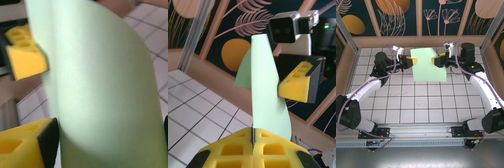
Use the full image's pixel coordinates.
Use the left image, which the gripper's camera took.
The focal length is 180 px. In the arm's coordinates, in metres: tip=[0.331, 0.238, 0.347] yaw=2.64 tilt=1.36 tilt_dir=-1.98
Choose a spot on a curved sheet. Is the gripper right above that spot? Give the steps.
Curved sheet: at (98, 85)
Where the gripper would land: (111, 127)
Error right in the picture ≈ 0.008 m, ignoring height (the point only appears left of the landing spot because of the viewpoint)
Error up in the picture ≈ 0.001 m
Picture right, in the arm's axes = (cos(yaw), sin(yaw)) = (cos(2.64), sin(2.64)) = (-0.877, 0.481)
Picture up, in the arm's axes = (-sin(yaw), cos(yaw)) = (-0.481, -0.877)
Move = error right * picture right + error up * picture up = 0.008 * (-0.877, 0.481) + 0.001 * (-0.481, -0.877) = (-0.007, 0.003) m
Goal = tip + move = (0.331, 0.238) + (-0.007, 0.003) = (0.324, 0.241) m
Distance to move = sqrt((-0.007)^2 + 0.003^2) = 0.008 m
Lined up (within 0.02 m)? 0.008 < 0.02, so yes
